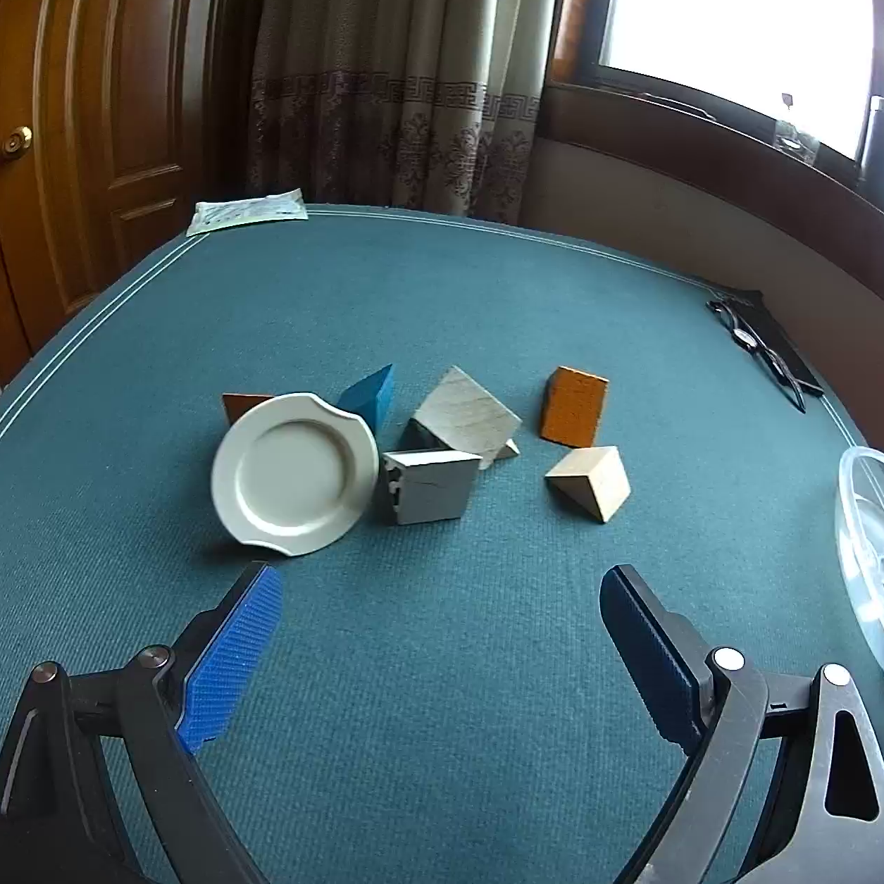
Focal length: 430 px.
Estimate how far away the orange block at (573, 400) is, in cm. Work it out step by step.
Actual span ≈ 4.1 cm
Endpoints: (563, 444), (581, 371)
Apparent span = √((581 - 563)² + (444 - 371)²) = 75 px
Depth = focal length · actual span / apparent span = 430 · 4.1 / 75 = 23.5 cm
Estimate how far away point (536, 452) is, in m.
0.223
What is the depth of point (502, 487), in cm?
20.4
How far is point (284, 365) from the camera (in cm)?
24.8
